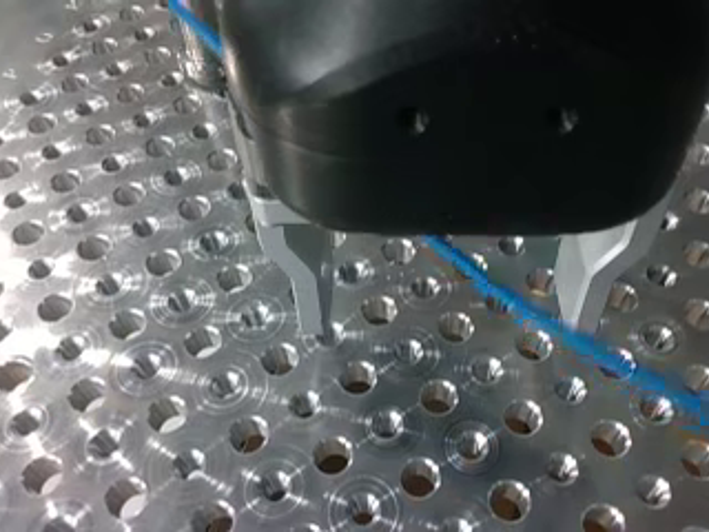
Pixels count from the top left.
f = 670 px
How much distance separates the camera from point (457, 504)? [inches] ~5.7in
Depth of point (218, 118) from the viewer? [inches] ~8.6in
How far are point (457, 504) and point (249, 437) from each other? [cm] ~5.1cm
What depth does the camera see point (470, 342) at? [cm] ~16.7cm
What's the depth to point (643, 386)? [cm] ~15.8cm
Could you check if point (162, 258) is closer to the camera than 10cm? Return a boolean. False
